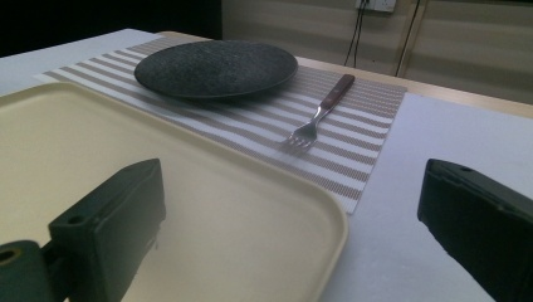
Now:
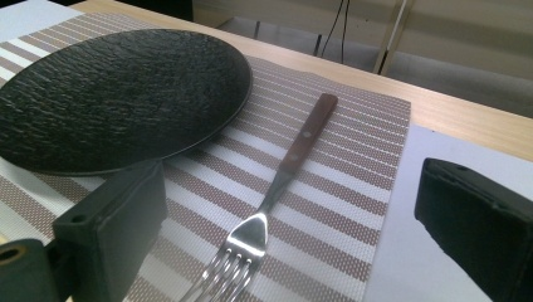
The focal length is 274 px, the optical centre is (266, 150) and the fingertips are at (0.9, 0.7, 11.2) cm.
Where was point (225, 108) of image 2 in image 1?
[281, 77]
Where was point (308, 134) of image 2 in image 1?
[337, 90]
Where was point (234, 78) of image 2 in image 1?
[283, 64]
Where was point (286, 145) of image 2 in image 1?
[322, 98]
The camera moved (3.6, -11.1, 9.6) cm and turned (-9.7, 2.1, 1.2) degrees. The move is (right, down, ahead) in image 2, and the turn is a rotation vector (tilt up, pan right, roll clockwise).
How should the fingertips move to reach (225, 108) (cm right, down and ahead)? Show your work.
In image 1: (281, 77)
Lens distortion: small
Corrected for the turn = (281, 77) rotated by (9.7, -2.1, -1.2) degrees = (269, 24)
Disparity in y = 24 - 108 = -84 px
Pixels from centre = 24 - 150 = -126 px
Depth = (focal length * move down - pixels from centre * move ahead) / disparity = (274 * (-11.1) - (-126) * 9.6) / (-84) = (-3041.4 - (-1209.6)) / (-84) = -1831.8 / (-84) = 21.8 cm
Right of the camera = (x - centre x) * depth / focal length = (225 - 266) * 21.8 / 274 = -3.3 cm
Down from the camera = (y - centre y) * depth / focal length = (108 - 150) * 21.8 / 274 = -3.3 cm
From the fingertips = (right, down, depth) - fingertips = (-3.3, -3.3, 21.8) - (0.9, 0.7, 11.2) = (-4.2, -4.0, 10.6) cm
Would closing now pinch that exact spot? no
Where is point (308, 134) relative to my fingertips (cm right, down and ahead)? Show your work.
In image 1: (337, 90)
Lens distortion: small
Corrected for the turn = (337, 90) rotated by (9.7, -2.1, -1.2) degrees = (328, 38)
Disparity in y = 38 - 134 = -96 px
Pixels from centre = 38 - 150 = -112 px
Depth = (focal length * move down - pixels from centre * move ahead) / disparity = (274 * (-11.1) - (-112) * 9.6) / (-96) = (-3041.4 - (-1075.2)) / (-96) = -1966.2 / (-96) = 20.5 cm
Right of the camera = (x - centre x) * depth / focal length = (308 - 266) * 20.5 / 274 = 3.1 cm
Down from the camera = (y - centre y) * depth / focal length = (134 - 150) * 20.5 / 274 = -1.2 cm
From the fingertips = (right, down, depth) - fingertips = (3.1, -1.2, 20.5) - (0.9, 0.7, 11.2) = (2.2, -1.9, 9.3) cm
Would closing now pinch that exact spot? no
